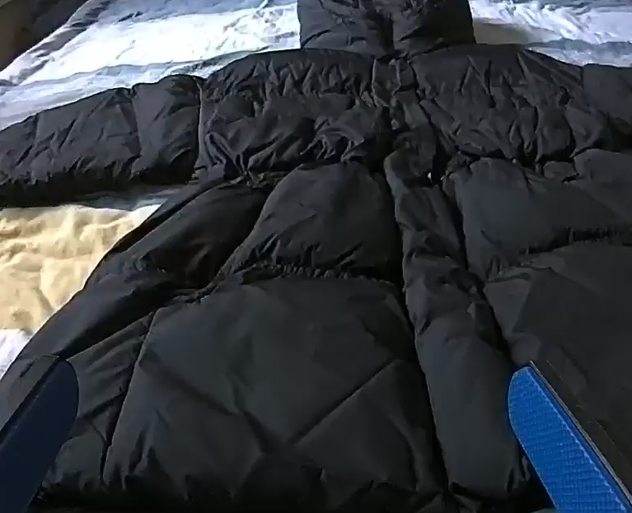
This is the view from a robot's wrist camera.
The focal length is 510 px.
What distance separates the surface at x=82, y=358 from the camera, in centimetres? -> Roughly 26.5 centimetres from the viewpoint.
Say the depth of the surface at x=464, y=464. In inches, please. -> Approximately 7.9 inches.
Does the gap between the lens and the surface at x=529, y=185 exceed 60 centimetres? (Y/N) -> N.
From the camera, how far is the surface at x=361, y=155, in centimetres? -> Close to 45.6 centimetres.
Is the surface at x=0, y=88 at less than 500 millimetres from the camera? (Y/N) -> N.
